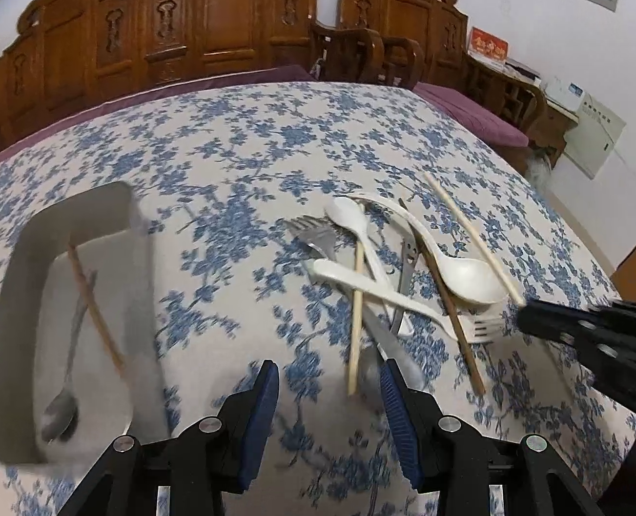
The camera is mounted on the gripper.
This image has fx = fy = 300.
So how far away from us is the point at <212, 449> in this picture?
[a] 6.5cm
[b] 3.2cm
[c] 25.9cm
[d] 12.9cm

a

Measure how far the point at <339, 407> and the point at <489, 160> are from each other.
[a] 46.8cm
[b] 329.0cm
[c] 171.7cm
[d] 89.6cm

a

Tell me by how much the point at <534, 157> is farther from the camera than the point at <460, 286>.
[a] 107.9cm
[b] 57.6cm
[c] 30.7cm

a

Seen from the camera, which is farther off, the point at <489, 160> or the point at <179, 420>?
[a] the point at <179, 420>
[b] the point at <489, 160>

b

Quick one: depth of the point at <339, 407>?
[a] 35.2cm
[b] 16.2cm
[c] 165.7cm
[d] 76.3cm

b

